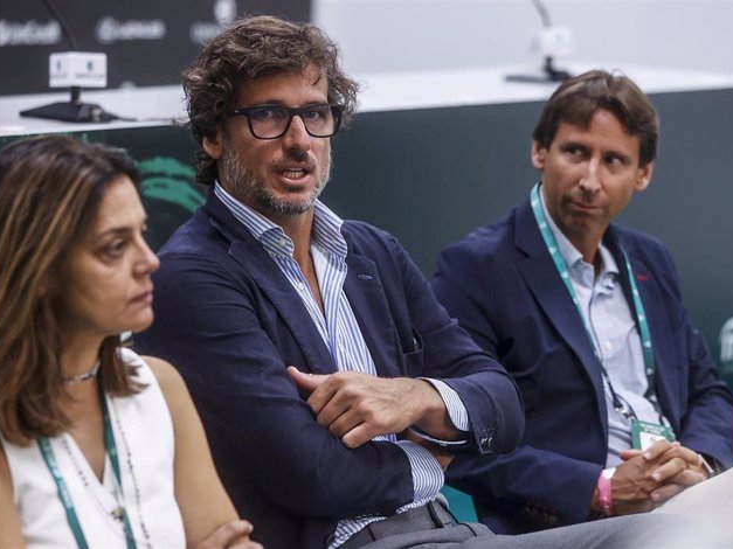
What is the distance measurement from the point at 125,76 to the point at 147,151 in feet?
15.7

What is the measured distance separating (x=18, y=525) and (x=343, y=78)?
5.63 feet

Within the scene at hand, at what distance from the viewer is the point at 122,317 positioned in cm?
364

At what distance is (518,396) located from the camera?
4940mm

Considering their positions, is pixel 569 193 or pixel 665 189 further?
pixel 665 189

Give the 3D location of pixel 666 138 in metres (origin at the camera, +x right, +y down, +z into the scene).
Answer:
(0.89, -0.41, 8.40)

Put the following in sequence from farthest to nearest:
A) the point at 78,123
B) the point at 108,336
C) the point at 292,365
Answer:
1. the point at 78,123
2. the point at 292,365
3. the point at 108,336

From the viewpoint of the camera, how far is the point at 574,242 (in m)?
5.91

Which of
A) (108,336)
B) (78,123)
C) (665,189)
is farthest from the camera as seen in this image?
(665,189)

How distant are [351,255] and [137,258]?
3.95 feet

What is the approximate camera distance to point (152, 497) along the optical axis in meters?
3.73

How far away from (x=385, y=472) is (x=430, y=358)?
613 mm

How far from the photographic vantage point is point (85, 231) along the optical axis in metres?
3.60

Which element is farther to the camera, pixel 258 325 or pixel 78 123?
pixel 78 123

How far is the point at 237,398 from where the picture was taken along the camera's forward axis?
13.9 ft

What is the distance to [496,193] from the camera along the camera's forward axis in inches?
301

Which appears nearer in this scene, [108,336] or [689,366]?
[108,336]

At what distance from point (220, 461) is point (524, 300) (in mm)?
1355

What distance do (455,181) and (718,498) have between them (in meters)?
2.72

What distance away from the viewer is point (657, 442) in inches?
212

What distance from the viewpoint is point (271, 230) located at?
4590 millimetres

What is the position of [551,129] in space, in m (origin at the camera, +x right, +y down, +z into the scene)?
(0.39, -0.31, 6.00)

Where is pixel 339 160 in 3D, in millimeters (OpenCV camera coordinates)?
(-64, -271, 6723)
